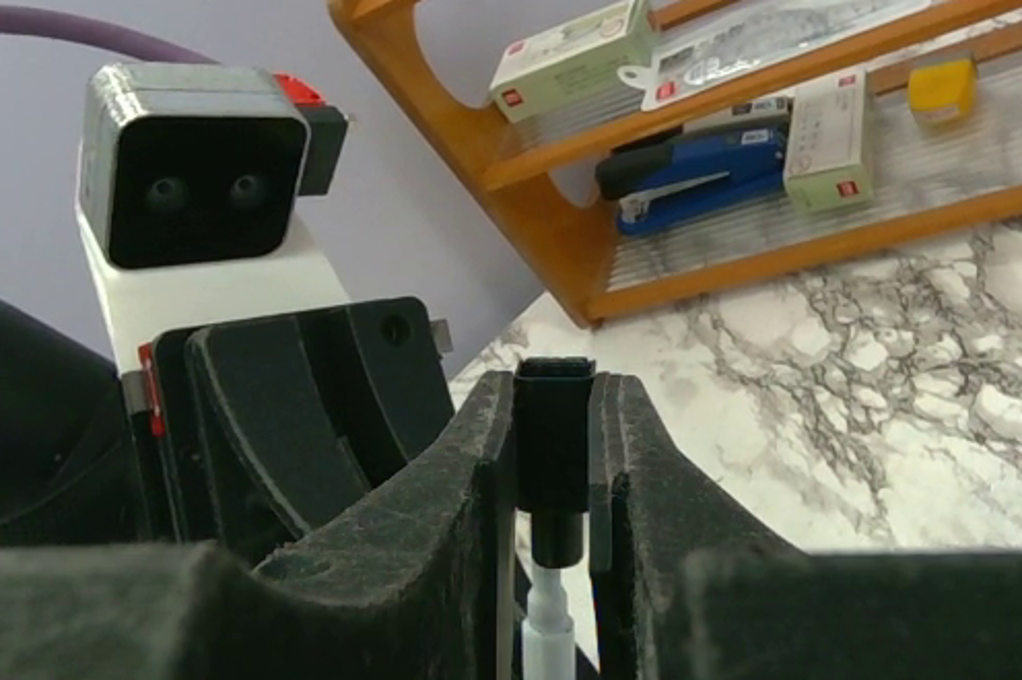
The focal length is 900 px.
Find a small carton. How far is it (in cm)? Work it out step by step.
Position in the image: (557, 69)
Opposite edges: (490, 87), (655, 33)
Apparent span = √((655 − 490)² + (87 − 33)²) = 174 px
Real span ≈ 11.8 cm
Distance from the camera = focal length × real span / apparent span = 900 × 11.8 / 174 = 61.0 cm
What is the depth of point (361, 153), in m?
0.682
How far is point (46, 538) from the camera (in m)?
0.229
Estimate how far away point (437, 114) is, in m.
0.569
